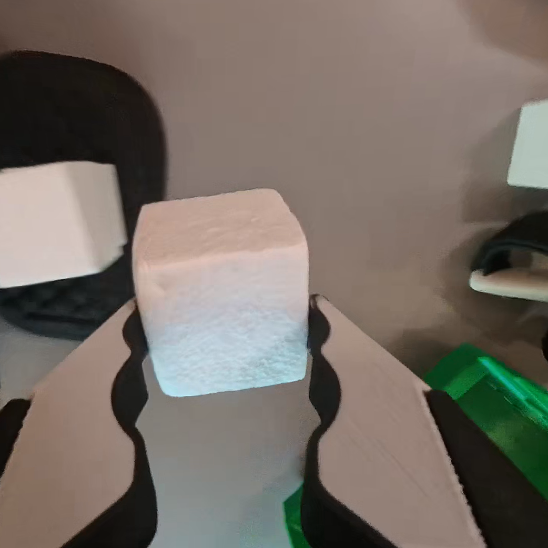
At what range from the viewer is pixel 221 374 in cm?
12.7

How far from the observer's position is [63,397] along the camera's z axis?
83 mm

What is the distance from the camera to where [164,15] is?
0.282m

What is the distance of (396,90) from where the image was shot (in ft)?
1.018

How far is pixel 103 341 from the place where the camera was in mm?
103

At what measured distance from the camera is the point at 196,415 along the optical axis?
0.347 meters

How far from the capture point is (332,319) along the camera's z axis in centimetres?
12.0

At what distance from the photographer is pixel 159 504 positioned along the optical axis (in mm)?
363

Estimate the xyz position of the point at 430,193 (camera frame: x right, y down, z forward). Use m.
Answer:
(0.107, -0.050, 0.329)

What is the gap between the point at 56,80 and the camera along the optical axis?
0.871 feet
